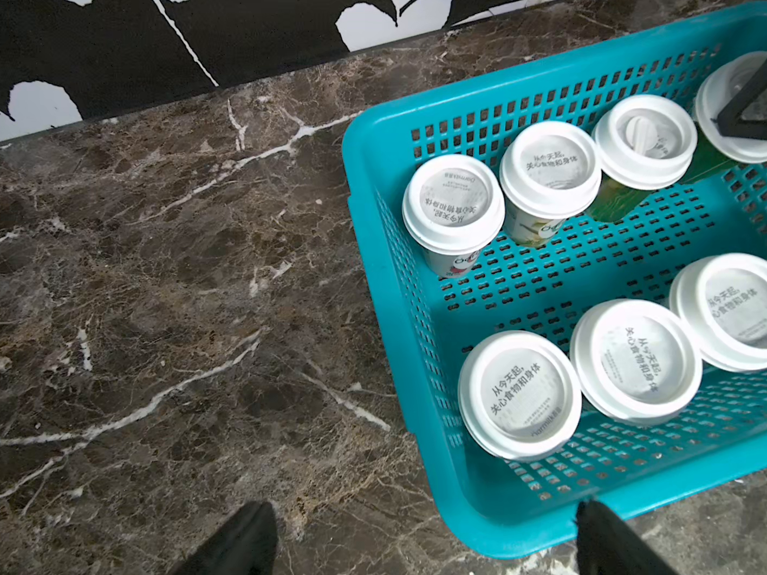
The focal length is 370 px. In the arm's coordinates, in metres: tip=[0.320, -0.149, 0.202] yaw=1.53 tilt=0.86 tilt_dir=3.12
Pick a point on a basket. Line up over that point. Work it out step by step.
Basket: pixel (510, 537)
Where the gripper would land: (429, 496)
Error right in the image ≈ 0.036 m
Error up in the image ≈ -0.017 m
Image right, in the arm's axes = (cos(yaw), sin(yaw)) = (cos(1.53), sin(1.53)) = (0.041, 0.999)
Image up, in the arm's axes = (-sin(yaw), cos(yaw)) = (-0.999, 0.041)
Move = error right · image right + error up · image up = 0.036 · (0.041, 0.999) + (-0.017) · (-0.999, 0.041) = (0.018, 0.035) m
Target = tip + move = (0.320, -0.149) + (0.018, 0.035) = (0.338, -0.114) m
Length of the move = √(0.018² + 0.035²) = 0.039 m
Lined up to begin with (within 0.02 m)? 0.039 ≥ 0.02, so no
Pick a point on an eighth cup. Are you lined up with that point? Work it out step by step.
Eighth cup: pixel (709, 97)
Where the gripper would land: (429, 496)
Error right in the image ≈ 0.203 m
Error up in the image ≈ 0.239 m
Image right, in the arm's axes = (cos(yaw), sin(yaw)) = (cos(1.53), sin(1.53)) = (0.041, 0.999)
Image up, in the arm's axes = (-sin(yaw), cos(yaw)) = (-0.999, 0.041)
Move = error right · image right + error up · image up = 0.203 · (0.041, 0.999) + 0.239 · (-0.999, 0.041) = (-0.230, 0.213) m
Target = tip + move = (0.320, -0.149) + (-0.230, 0.213) = (0.090, 0.064) m
Length of the move = √((-0.230)² + 0.213²) = 0.313 m
Lined up (within 0.02 m)? 0.313 ≥ 0.02, so no
